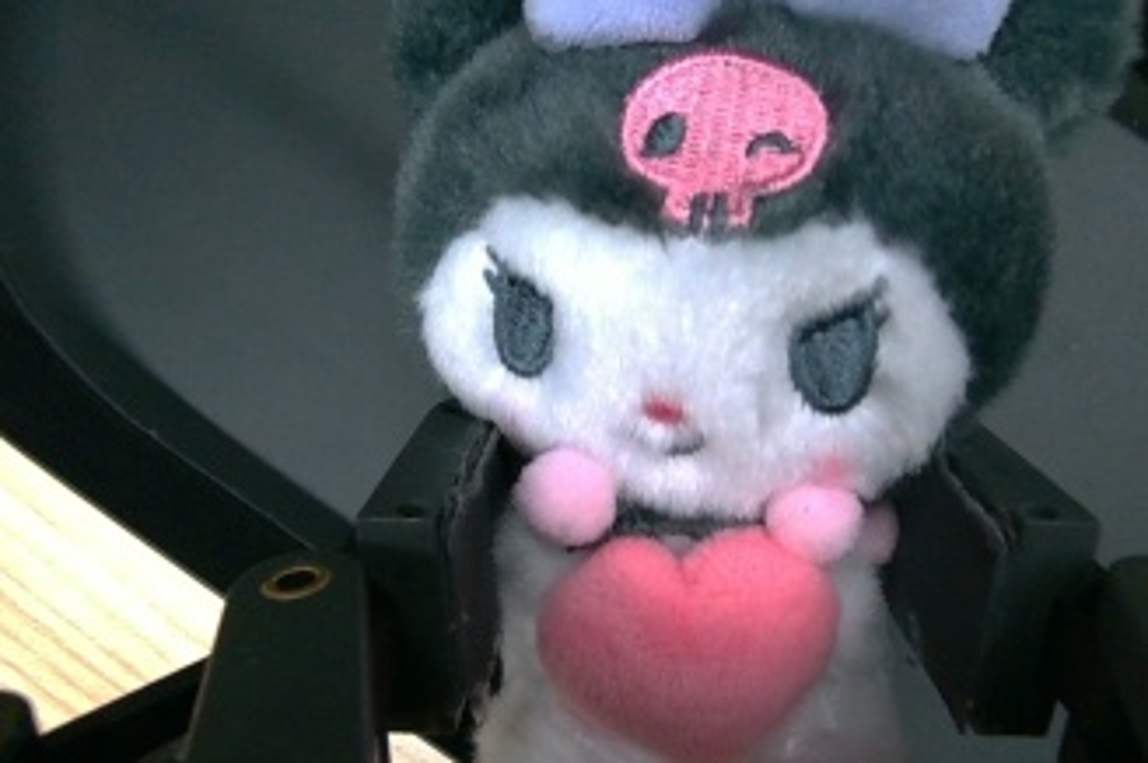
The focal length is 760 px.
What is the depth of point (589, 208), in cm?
6.8
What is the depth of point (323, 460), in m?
0.138
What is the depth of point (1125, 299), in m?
0.136
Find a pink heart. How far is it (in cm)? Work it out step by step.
Location: (684, 642)
Opposite edges: (586, 564), (794, 707)
Size in pixels = √((794 - 586)² + (707 - 564)²) = 252 px
Real size ≈ 2.5 cm
Depth = focal length × real size / size in pixels = 760 × 2.5 / 252 = 7.5 cm
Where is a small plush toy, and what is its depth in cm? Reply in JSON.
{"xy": [726, 222], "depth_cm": 6.6}
